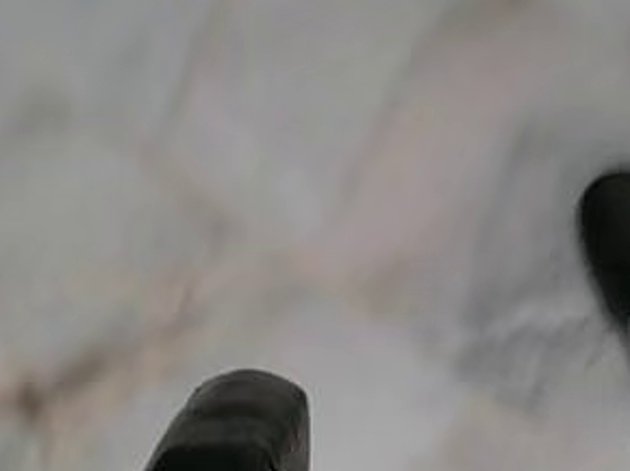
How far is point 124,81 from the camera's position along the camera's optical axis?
70.3 centimetres

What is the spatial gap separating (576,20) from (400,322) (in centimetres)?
24.4

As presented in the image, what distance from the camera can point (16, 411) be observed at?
738mm

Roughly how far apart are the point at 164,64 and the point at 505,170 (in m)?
0.264

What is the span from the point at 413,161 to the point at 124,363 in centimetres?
27.5

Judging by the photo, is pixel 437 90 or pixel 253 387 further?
pixel 437 90

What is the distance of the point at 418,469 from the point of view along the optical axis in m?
0.651

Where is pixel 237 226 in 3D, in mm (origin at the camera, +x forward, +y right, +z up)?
(677, -56, 5)

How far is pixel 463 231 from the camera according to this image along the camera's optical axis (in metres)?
0.635

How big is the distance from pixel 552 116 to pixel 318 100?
168 mm

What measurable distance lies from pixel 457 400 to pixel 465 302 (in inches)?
2.89

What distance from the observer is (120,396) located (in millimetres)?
708

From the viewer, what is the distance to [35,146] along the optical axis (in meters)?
0.735

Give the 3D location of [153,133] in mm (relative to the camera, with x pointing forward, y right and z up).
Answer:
(694, -119, 74)

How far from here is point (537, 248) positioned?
2.045 feet

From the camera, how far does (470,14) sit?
0.630 metres

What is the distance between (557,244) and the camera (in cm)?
62.0

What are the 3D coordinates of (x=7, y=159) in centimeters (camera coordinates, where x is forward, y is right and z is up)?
(74.8, -24.2, 5.8)

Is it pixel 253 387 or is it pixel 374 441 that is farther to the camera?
pixel 374 441

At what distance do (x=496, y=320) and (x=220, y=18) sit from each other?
0.296 meters

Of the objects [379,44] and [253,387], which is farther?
[379,44]
